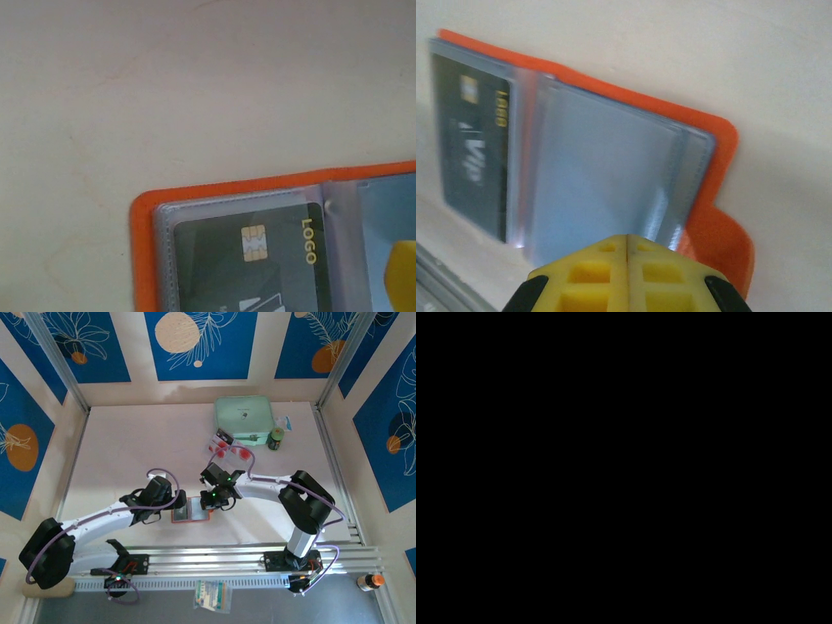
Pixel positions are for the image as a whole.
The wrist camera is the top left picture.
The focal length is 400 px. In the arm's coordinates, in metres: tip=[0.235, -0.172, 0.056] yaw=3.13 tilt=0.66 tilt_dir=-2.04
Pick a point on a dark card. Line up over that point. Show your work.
Dark card: at (259, 289)
Where the gripper would land: (143, 236)
Offset right in the image ≈ 0.036 m
Offset up in the image ≈ -0.018 m
Image right, in the arm's axes = (cos(yaw), sin(yaw)) = (cos(3.13), sin(3.13)) = (-1.000, 0.012)
Image up, in the arm's axes = (-sin(yaw), cos(yaw)) = (-0.012, -1.000)
Move = offset right × image right + offset up × image up = 0.036 × (-1.000, 0.012) + (-0.018) × (-0.012, -1.000) = (-0.036, 0.018) m
Target = tip + move = (0.235, -0.172) + (-0.036, 0.018) = (0.199, -0.154) m
Distance to move = √((-0.036)² + 0.018²) = 0.040 m
Already lined up (within 0.02 m)? 0.040 ≥ 0.02, so no
